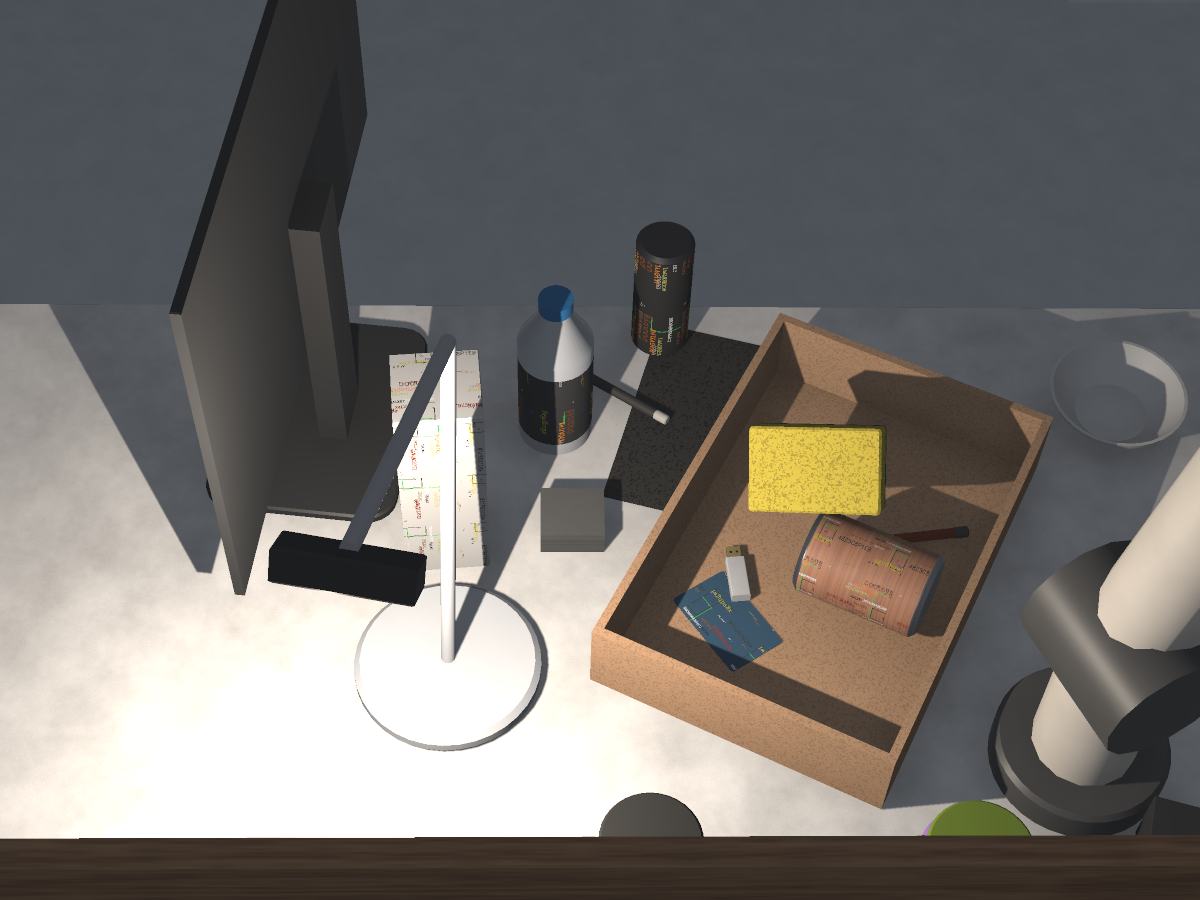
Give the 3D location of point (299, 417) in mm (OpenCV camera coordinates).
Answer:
(-272, -29, 1769)

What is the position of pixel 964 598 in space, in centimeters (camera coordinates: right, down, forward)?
(29.6, 12.1, 159.0)

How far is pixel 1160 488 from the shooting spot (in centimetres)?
175.5

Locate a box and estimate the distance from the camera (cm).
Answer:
(426,463), 156.2 cm

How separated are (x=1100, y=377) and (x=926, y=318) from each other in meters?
0.17

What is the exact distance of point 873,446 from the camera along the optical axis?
160.5 cm

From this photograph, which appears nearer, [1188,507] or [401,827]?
[1188,507]

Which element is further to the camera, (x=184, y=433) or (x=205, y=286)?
(x=184, y=433)

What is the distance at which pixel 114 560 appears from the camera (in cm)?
168.4

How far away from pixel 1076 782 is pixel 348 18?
0.89 m

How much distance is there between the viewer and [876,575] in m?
1.61

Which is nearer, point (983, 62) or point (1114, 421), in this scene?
point (1114, 421)

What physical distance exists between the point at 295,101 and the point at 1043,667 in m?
0.77

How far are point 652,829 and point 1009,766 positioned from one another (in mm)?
322

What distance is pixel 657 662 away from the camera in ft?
5.09

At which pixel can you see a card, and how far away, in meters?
(727, 622), 1.655 meters

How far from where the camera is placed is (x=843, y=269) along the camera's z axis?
2.94 meters

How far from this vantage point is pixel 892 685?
63.88 inches

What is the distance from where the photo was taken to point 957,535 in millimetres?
1706
